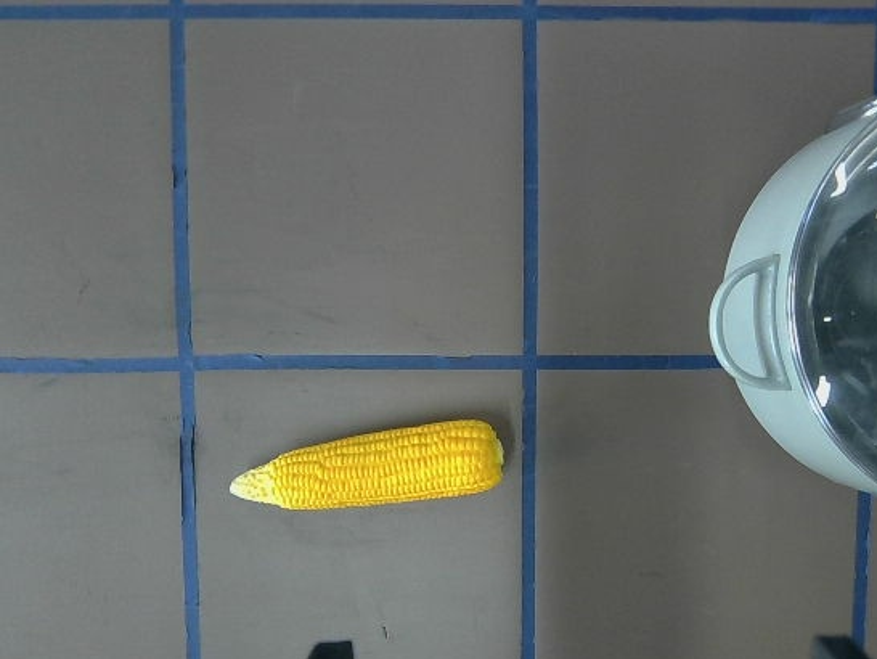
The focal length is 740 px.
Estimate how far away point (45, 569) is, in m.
0.526
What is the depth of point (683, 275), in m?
0.515
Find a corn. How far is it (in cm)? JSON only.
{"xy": [444, 458], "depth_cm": 47.6}
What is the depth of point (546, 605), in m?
0.532
